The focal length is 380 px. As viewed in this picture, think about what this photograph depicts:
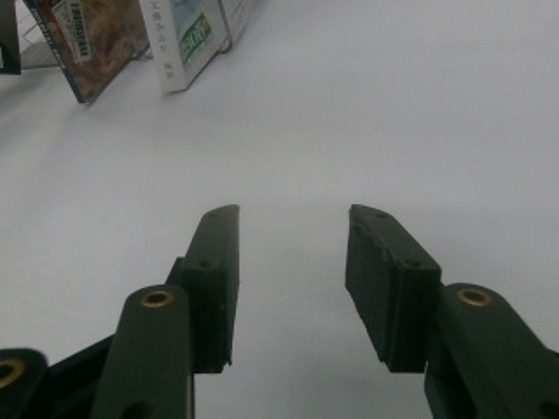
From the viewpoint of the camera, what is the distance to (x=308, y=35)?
10.65 inches

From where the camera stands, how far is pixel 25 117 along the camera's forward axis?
0.272m

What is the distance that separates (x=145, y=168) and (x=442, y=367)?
0.588ft

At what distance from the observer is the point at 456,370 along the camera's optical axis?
2.61 inches

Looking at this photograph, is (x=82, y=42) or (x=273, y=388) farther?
(x=82, y=42)

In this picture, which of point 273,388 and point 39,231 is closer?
point 273,388

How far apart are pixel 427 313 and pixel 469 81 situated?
0.564 ft

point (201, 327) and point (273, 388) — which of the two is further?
point (273, 388)

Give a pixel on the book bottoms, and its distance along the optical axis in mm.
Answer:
[180, 39], 232 mm

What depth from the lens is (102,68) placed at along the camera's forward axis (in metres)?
0.272

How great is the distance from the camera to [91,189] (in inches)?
8.01

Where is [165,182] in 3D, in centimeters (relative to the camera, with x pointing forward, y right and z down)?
(19.6, -6.0, -1.4)

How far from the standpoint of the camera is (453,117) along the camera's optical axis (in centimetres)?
18.8

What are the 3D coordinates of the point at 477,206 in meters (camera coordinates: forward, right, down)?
(0.153, 0.078, -0.001)

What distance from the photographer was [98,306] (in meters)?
0.154

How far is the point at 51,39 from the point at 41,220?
0.380 ft

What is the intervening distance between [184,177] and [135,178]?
2.9 centimetres

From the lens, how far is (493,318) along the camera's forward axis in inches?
2.56
